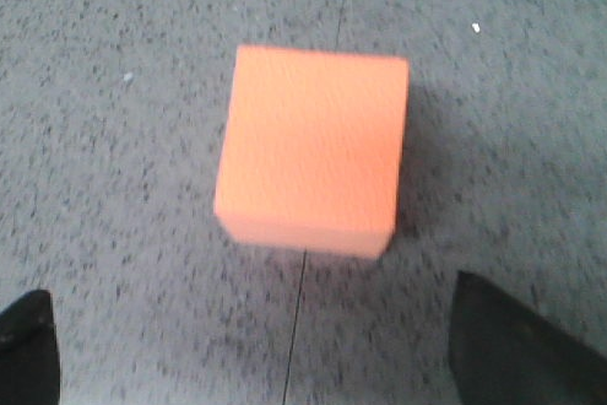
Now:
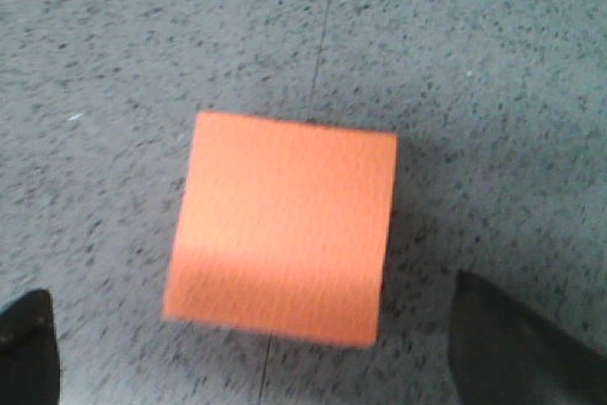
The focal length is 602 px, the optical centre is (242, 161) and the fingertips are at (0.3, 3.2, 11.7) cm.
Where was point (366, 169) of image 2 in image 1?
[381, 92]
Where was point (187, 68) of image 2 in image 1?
[224, 30]
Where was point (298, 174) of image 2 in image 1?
[324, 99]
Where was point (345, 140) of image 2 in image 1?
[363, 65]
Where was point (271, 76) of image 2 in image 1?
[298, 35]
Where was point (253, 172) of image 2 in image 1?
[285, 93]
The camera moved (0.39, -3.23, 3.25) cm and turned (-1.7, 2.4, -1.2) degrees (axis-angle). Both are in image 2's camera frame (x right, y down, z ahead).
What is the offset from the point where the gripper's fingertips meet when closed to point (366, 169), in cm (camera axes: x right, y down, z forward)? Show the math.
Same point in image 1: (381, 92)
Lens distortion: small
With the camera's turn undone = (381, 92) rotated by (1.7, -2.4, 1.2) degrees = (357, 77)
Disparity in y = 77 − 169 = -92 px
Pixels from centre = 77 − 161 = -84 px
Depth = (focal length × move down − pixels from centre × move ahead) / disparity = (602 × (-3.23) − (-84) × 3.25) / (-92) = (-1944.46 − (-273)) / (-92) = -1671.46 / (-92) = 18.2 cm
Right of the camera = (x − centre x) × depth / focal length = (366 − 242) × 18.2 / 602 = 3.7 cm
Down from the camera = (y − centre y) × depth / focal length = (169 − 161) × 18.2 / 602 = 0.2 cm
From the fingertips = (right, down, depth) − fingertips = (3.7, 0.2, 18.2) − (0.3, 3.2, 11.7) = (3.4, -3.0, 6.5) cm
Is that point where the fingertips would close? no
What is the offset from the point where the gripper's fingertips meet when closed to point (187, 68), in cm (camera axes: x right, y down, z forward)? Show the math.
Same point in image 1: (224, 30)
Lens distortion: small
With the camera's turn undone = (224, 30) rotated by (1.7, -2.4, 1.2) degrees = (201, 10)
Disparity in y = 10 − 68 = -58 px
Pixels from centre = 10 − 161 = -151 px
Depth = (focal length × move down − pixels from centre × move ahead) / disparity = (602 × (-3.23) − (-151) × 3.25) / (-58) = (-1944.46 − (-490.75)) / (-58) = -1453.71 / (-58) = 25.1 cm
Right of the camera = (x − centre x) × depth / focal length = (187 − 242) × 25.1 / 602 = -2.3 cm
Down from the camera = (y − centre y) × depth / focal length = (68 − 161) × 25.1 / 602 = -3.9 cm
From the fingertips = (right, down, depth) − fingertips = (-2.3, -3.9, 25.1) − (0.3, 3.2, 11.7) = (-2.6, -7.1, 13.4) cm
Is that point where the fingertips would close? no
